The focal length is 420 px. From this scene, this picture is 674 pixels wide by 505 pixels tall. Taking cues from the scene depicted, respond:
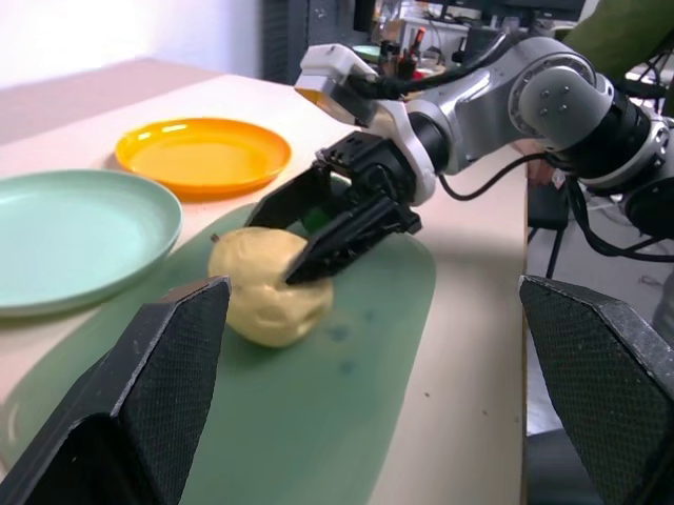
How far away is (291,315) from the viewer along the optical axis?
24.3cm

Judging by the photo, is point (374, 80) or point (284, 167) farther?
point (284, 167)

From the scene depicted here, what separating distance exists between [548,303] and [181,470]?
3.13 inches

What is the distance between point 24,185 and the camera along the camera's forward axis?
367 millimetres

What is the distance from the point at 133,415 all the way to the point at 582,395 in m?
0.077

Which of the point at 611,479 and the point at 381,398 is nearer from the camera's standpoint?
the point at 611,479

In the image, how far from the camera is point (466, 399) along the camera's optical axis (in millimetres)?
256

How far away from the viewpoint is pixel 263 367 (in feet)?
0.841

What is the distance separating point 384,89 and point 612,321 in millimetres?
214

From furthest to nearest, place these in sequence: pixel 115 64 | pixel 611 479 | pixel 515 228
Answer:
pixel 115 64, pixel 515 228, pixel 611 479

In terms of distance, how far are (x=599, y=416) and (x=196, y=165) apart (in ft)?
1.536

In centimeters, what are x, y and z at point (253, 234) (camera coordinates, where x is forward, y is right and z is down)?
(25.8, -5.2, -1.2)

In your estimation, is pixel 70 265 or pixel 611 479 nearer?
pixel 611 479

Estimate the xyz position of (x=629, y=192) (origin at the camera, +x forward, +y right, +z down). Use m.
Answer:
(0.303, 0.215, -0.046)

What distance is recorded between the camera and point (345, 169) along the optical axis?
0.277 m

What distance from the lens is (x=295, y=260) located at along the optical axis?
0.811 feet

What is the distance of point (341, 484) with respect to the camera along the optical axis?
0.674 feet

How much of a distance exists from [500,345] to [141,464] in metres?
0.281

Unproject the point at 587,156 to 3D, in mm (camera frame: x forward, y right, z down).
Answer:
(291, 176, -69)

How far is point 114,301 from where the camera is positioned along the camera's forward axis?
0.948ft

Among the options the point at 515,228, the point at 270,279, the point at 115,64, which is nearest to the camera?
the point at 270,279

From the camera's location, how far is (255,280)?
240 mm

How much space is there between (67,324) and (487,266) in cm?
33.0
